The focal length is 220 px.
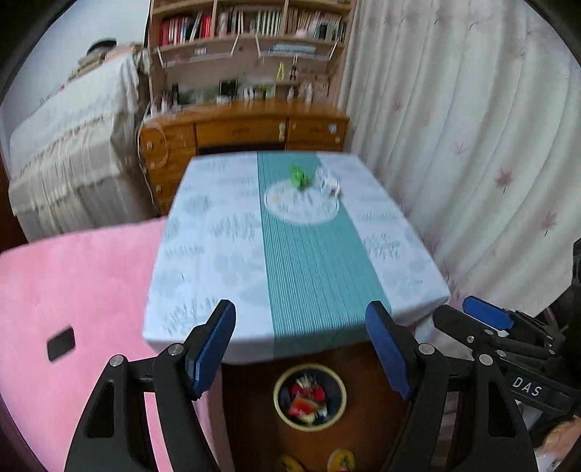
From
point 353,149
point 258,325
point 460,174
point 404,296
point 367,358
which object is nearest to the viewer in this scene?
point 258,325

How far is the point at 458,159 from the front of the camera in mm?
498

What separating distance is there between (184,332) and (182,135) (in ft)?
3.645

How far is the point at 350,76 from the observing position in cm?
101.4

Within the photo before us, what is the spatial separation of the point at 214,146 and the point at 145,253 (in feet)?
2.556

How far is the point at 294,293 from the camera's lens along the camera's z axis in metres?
0.425

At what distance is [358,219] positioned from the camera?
0.591 metres

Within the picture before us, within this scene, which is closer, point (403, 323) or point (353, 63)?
point (403, 323)

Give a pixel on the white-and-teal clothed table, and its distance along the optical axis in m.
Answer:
(291, 254), 0.489 m

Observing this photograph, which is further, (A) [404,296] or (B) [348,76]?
(B) [348,76]

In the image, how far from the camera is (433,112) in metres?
0.536

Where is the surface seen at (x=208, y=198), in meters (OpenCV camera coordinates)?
(-0.260, -0.143, 0.601)

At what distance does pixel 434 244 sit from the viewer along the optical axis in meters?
0.669

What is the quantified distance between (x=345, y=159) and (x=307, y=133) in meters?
0.436

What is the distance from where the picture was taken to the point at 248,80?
1233 mm

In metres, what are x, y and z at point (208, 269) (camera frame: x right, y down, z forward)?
(-0.188, 0.046, 0.442)

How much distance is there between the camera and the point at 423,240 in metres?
0.726

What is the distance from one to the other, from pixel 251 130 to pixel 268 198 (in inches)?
27.83
